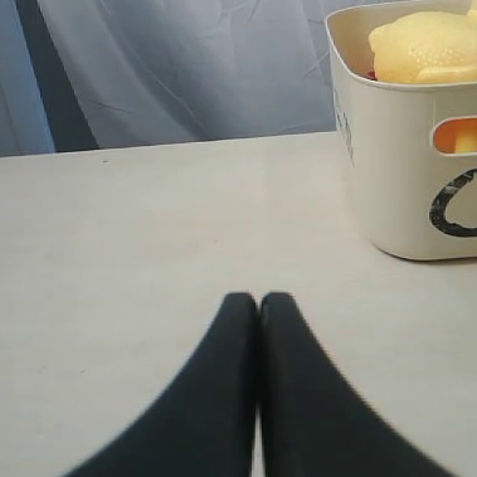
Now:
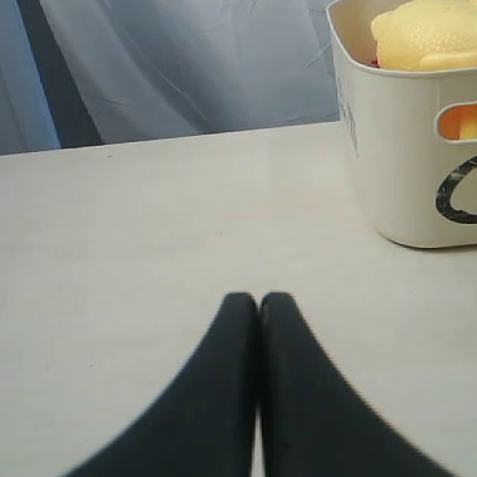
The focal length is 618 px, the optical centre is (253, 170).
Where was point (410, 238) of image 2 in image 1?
[405, 250]
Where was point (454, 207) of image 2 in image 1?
[448, 220]
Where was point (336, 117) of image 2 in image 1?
[332, 127]
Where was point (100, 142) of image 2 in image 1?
[96, 147]
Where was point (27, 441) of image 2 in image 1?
[16, 446]
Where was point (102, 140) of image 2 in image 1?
[98, 145]
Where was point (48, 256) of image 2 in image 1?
[41, 260]
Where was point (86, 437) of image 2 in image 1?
[76, 443]
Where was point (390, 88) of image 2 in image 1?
[387, 101]
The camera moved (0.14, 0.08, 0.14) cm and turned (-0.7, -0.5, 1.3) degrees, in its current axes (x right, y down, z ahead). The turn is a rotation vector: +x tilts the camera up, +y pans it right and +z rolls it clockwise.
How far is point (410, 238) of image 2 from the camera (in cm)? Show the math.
Same point in image 1: (405, 250)
Lens distortion: small
Without the rotation = (405, 250) rotated by (0.7, 0.5, -1.3) degrees = (412, 239)
Shift in x = 412 − 410 = 2 px, too small to triangulate
Depth ≈ 46.3 cm
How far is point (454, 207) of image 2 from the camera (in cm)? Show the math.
Same point in image 1: (448, 220)
Lens distortion: small
Without the rotation = (448, 220) rotated by (0.7, 0.5, -1.3) degrees = (455, 208)
Shift in x = 455 − 454 = 1 px, too small to triangulate
Depth ≈ 44.1 cm
